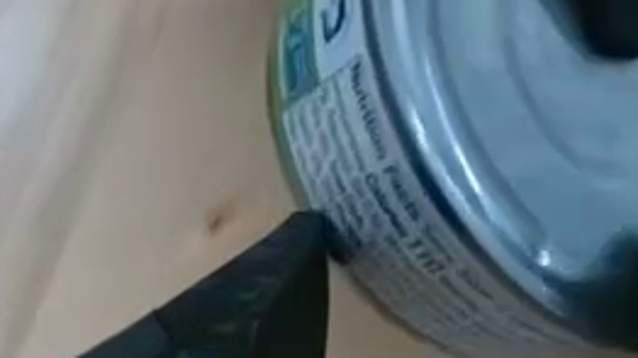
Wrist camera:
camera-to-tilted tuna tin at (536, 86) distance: 11 centimeters
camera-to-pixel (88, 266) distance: 16 centimeters
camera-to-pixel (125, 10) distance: 21 centimeters
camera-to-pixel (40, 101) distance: 19 centimeters
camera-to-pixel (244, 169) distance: 17 centimeters
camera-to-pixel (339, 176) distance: 11 centimeters
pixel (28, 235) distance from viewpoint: 17 centimeters
